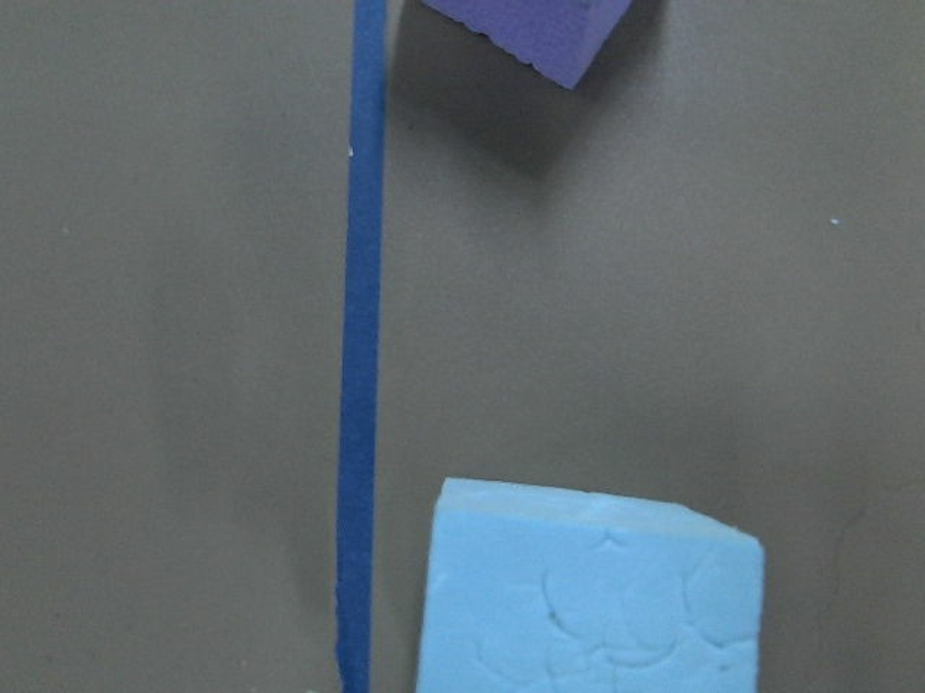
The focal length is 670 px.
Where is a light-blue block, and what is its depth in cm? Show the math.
Pixel: (564, 591)
Edge pixels: (427, 585), (761, 605)
Size in pixels = sqrt((761 - 427)^2 + (605 - 585)^2) = 335 px
Physical size ≈ 6.0 cm
Depth = focal length * physical size / size in pixels = 670 * 6.0 / 335 = 12.0 cm
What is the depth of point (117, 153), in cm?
19.3
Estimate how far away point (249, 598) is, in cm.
17.9
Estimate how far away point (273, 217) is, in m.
0.190
